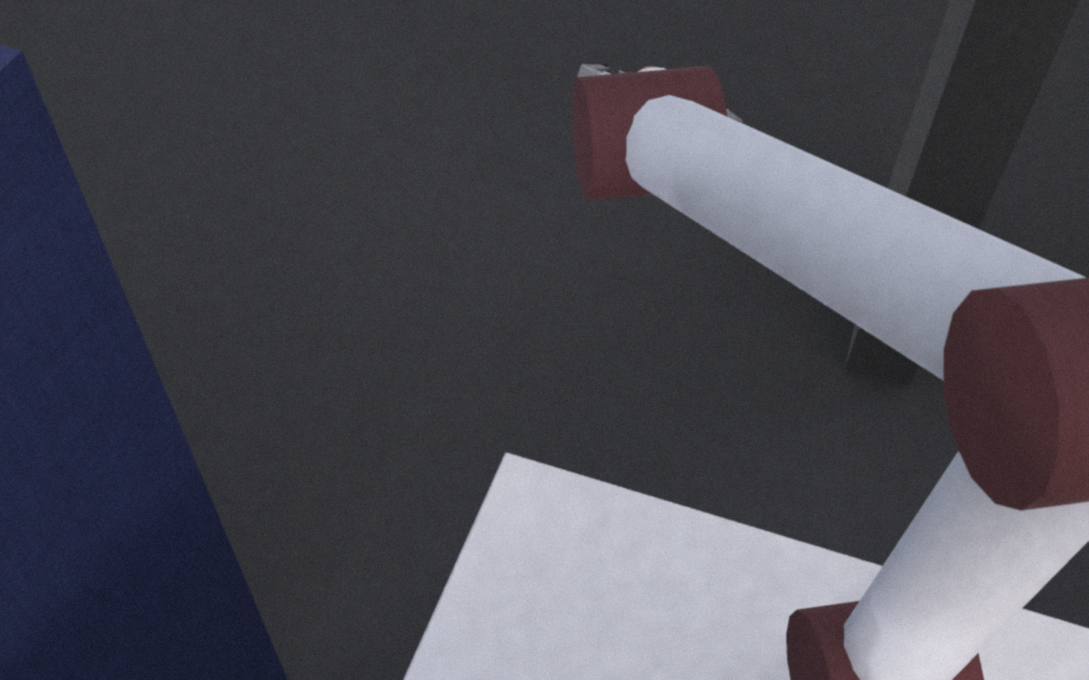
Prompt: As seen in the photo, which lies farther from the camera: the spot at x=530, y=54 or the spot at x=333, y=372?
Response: It would be the spot at x=530, y=54.

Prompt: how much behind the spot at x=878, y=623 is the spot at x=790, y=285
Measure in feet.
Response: About 5.1 feet.

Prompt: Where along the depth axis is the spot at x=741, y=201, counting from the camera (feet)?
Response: 1.6 feet, roughly.

